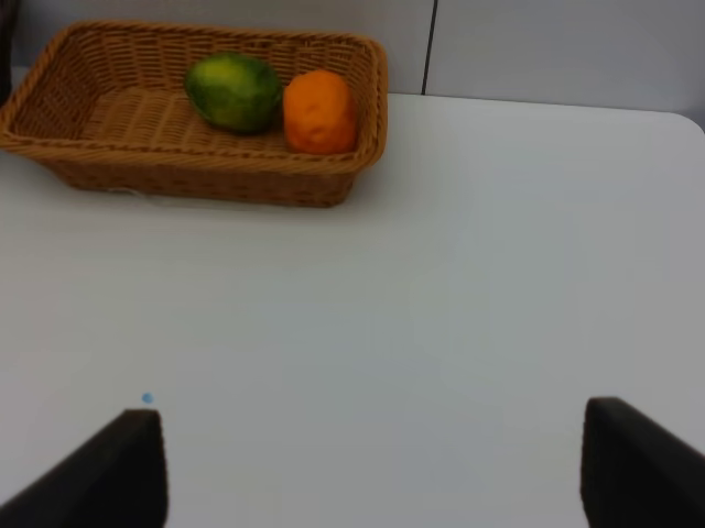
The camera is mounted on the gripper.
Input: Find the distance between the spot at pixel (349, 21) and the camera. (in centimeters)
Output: 61cm
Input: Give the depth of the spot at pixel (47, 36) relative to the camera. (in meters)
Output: 0.64m
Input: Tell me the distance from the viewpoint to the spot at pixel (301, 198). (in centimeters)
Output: 54cm
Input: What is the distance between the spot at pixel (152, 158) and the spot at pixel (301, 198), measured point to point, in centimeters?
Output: 12cm
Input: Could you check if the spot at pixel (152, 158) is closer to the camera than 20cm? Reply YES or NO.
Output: NO
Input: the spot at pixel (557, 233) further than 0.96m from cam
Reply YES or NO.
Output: NO
